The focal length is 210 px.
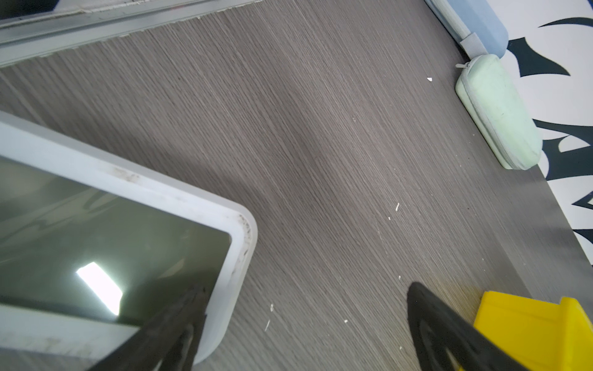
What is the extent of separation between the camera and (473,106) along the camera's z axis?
31.5 cm

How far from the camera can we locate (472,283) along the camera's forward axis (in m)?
0.25

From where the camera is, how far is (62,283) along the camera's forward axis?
8.4 cm

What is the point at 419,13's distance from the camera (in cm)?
32.5

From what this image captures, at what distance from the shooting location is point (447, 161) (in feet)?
0.92

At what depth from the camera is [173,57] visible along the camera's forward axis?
0.517 feet

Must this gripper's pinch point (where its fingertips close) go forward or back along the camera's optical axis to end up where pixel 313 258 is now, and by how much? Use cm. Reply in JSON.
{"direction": "forward", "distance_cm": 7.6}

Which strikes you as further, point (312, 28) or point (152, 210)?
point (312, 28)

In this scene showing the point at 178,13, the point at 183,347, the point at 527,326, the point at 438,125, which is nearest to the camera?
the point at 183,347

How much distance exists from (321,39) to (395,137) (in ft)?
0.44

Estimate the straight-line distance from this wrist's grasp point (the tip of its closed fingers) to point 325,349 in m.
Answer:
0.10

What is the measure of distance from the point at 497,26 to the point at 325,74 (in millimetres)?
344

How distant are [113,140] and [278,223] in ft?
0.40

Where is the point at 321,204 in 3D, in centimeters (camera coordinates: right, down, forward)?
(2.2, 1.9, 18.4)

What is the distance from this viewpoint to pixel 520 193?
358mm

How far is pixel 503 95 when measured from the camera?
1.016 ft

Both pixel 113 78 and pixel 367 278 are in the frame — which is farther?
pixel 367 278

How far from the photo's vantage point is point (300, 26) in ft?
0.71

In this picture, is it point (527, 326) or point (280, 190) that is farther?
point (527, 326)

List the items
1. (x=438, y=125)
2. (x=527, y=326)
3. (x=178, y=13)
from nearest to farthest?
(x=178, y=13), (x=527, y=326), (x=438, y=125)

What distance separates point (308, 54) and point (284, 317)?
8.90 inches

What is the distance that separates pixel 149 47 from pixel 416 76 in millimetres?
310

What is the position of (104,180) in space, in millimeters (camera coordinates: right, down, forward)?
(-84, -1, 90)

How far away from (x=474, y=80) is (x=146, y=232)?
422 mm

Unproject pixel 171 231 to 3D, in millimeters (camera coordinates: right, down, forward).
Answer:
(-60, 22, 99)

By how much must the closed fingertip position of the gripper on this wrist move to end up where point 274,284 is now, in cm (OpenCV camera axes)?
(-1.7, 2.1, 5.9)

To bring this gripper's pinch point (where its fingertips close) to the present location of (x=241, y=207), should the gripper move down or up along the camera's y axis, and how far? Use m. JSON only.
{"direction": "up", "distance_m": 0.037}
